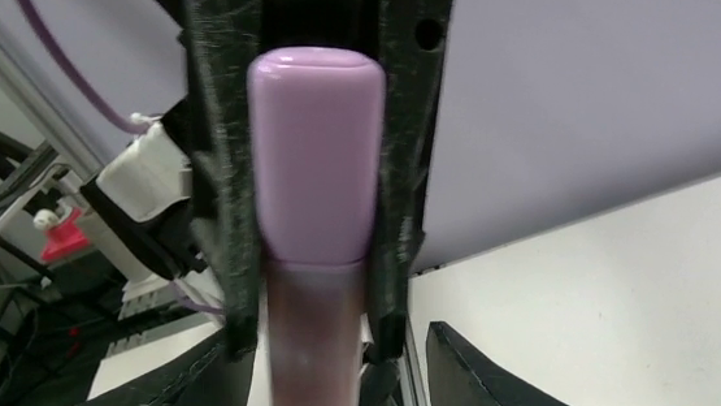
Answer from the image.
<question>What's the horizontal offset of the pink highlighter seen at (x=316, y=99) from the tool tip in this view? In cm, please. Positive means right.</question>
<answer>-0.2</answer>
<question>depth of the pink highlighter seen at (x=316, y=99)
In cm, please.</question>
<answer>9.3</answer>
